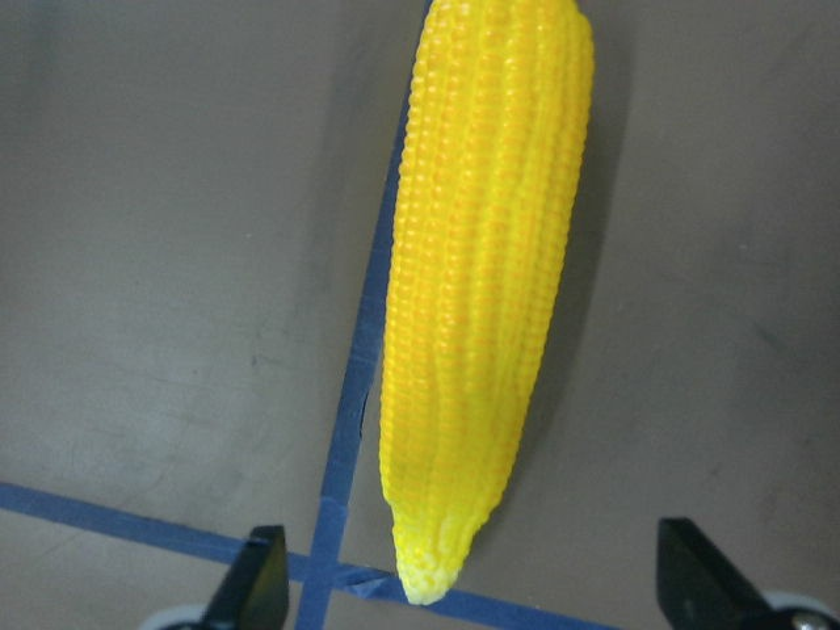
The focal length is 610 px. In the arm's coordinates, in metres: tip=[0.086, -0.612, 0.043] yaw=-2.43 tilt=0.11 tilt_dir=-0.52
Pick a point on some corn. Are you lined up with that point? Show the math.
Corn: at (503, 68)
Spot straight below the gripper: (466, 521)
Offset right in the image ≈ 0.012 m
Offset up in the image ≈ 0.121 m
Image right, in the arm's axes = (cos(yaw), sin(yaw)) = (cos(-2.43), sin(-2.43)) = (-0.757, -0.653)
Image up, in the arm's axes = (-sin(yaw), cos(yaw)) = (0.653, -0.757)
Move = offset right × image right + offset up × image up = 0.012 × (-0.757, -0.653) + 0.121 × (0.653, -0.757) = (0.070, -0.099) m
Target = tip + move = (0.086, -0.612) + (0.070, -0.099) = (0.156, -0.711) m
Distance to move = √(0.070² + (-0.099)²) = 0.121 m
Lined up (within 0.02 m)? 0.121 ≥ 0.02, so no
